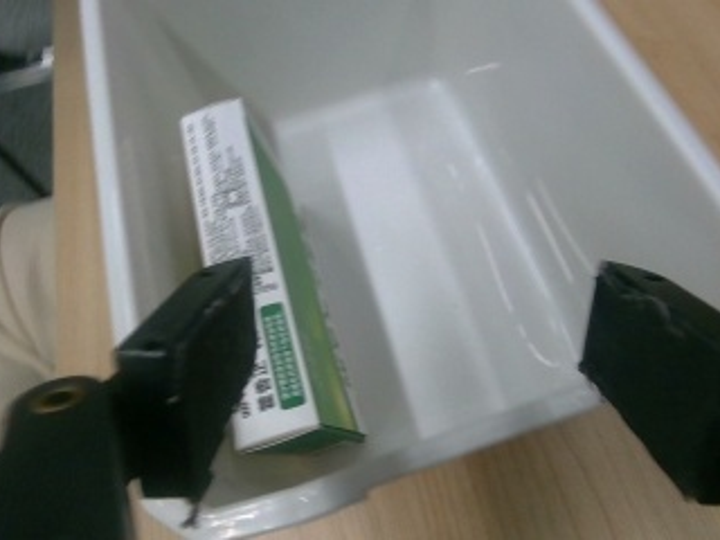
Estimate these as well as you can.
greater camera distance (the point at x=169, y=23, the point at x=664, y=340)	point at x=169, y=23
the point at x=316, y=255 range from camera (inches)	11.2
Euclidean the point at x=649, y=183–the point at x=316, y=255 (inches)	6.9
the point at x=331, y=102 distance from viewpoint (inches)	12.6
